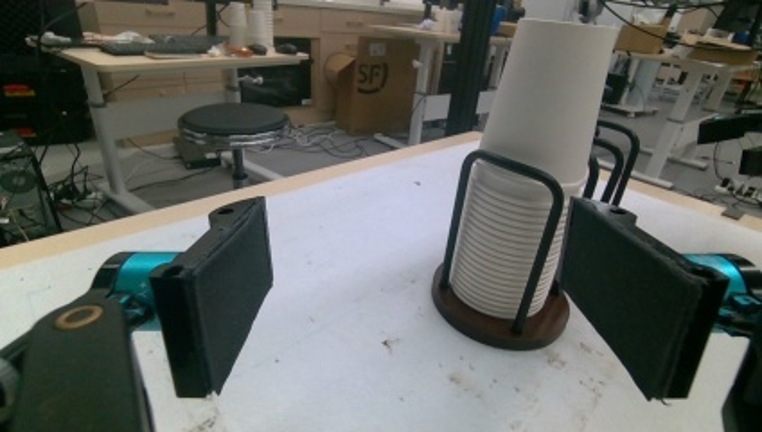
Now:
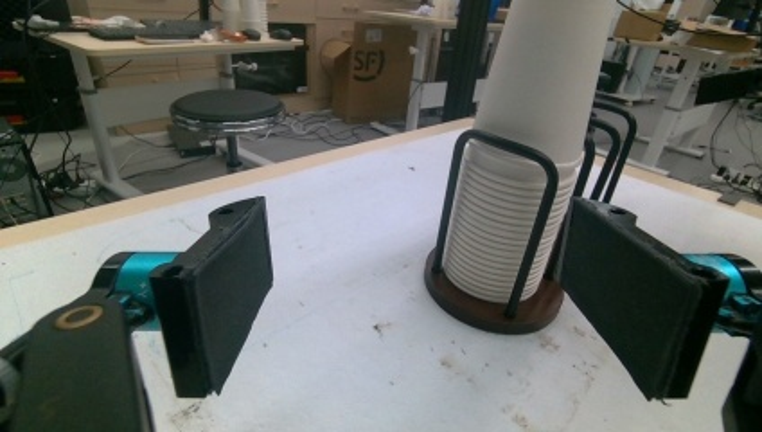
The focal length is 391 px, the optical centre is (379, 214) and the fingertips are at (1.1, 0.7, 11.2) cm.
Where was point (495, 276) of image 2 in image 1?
[501, 292]
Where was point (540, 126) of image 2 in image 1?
[545, 148]
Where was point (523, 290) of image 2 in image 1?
[530, 306]
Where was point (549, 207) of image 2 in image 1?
[555, 226]
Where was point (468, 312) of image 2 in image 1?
[475, 328]
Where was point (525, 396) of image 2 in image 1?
[533, 413]
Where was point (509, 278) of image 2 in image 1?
[516, 294]
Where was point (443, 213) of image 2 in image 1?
[450, 230]
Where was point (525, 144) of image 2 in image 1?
[531, 166]
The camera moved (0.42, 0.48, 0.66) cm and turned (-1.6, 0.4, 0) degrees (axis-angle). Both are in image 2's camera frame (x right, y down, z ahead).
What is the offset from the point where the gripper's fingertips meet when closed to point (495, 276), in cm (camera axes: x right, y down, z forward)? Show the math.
In image 1: (501, 292)
Lens distortion: small
With the camera's turn undone = (501, 292) rotated by (1.6, -0.4, 0) degrees = (497, 281)
Disparity in y = 281 - 276 = 5 px, too small to triangulate
Depth by eye: about 27.0 cm
Right of the camera = (x - centre x) * depth / focal length = (495 - 379) * 27.0 / 391 = 8.0 cm
Down from the camera = (y - centre y) * depth / focal length = (276 - 214) * 27.0 / 391 = 4.3 cm
From the fingertips = (right, down, depth) - fingertips = (8.0, 4.3, 27.0) - (1.1, 0.7, 11.2) = (6.9, 3.6, 15.8) cm
Between the fingers? no
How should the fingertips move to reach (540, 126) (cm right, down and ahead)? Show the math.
In image 1: (545, 148)
Lens distortion: small
With the camera's turn undone = (545, 148) rotated by (1.6, -0.4, 0) degrees = (543, 137)
Disparity in y = 137 - 126 = 11 px
Pixels from centre = 137 - 214 = -77 px
Depth = (focal length * move down - pixels from centre * move ahead) / disparity = (391 * 0.48 - (-77) * 0.66) / 11 = (187.68 - (-50.82)) / 11 = 238.5 / 11 = 21.7 cm
Right of the camera = (x - centre x) * depth / focal length = (540 - 379) * 21.7 / 391 = 8.9 cm
Down from the camera = (y - centre y) * depth / focal length = (126 - 214) * 21.7 / 391 = -4.9 cm
From the fingertips = (right, down, depth) - fingertips = (8.9, -4.9, 21.7) - (1.1, 0.7, 11.2) = (7.8, -5.6, 10.5) cm
Between the fingers? no
